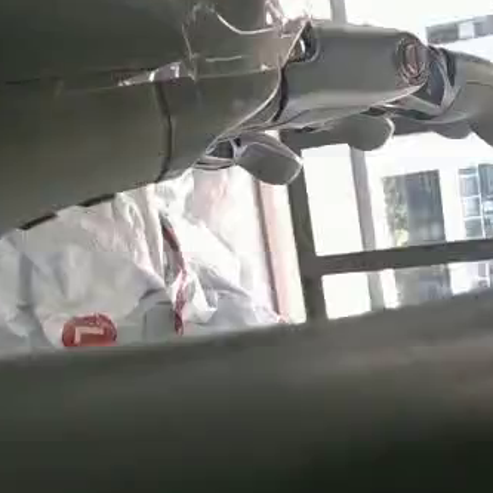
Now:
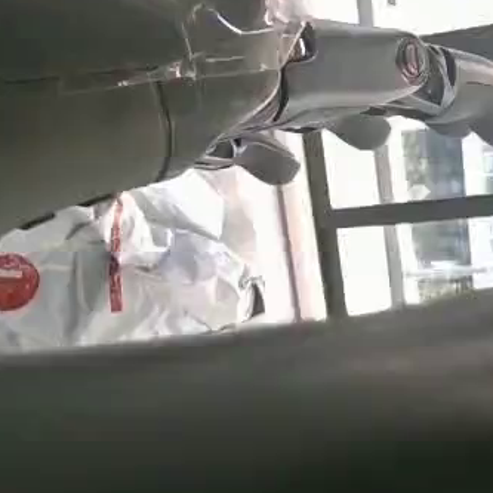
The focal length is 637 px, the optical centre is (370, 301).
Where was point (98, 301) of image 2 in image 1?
hidden
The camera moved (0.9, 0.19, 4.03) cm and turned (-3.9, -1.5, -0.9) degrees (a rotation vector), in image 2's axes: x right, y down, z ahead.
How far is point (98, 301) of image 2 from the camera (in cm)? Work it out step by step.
Match in image 1: hidden, so can't triangulate
Estimated depth ~ 18.2 cm
